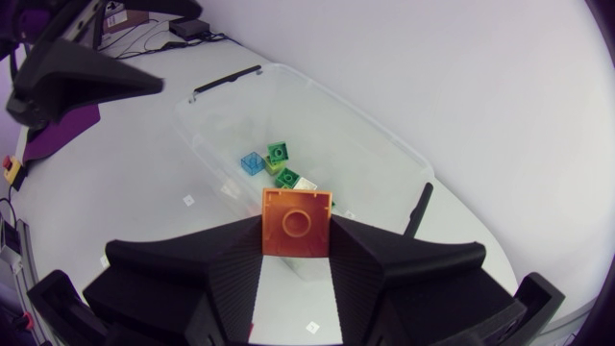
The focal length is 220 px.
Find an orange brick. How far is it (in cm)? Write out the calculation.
Position in the image: (297, 222)
Opposite edges: (296, 189), (296, 257)
Apparent size = 257 − 189 = 68 px
Real size ≈ 3.1 cm
Distance from the camera = focal length × real size / apparent size = 220 × 3.1 / 68 = 10.0 cm
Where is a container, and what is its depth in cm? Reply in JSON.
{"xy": [327, 114], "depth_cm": 30.4}
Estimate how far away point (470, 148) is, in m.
0.404
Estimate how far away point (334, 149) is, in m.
0.324
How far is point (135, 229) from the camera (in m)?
0.276
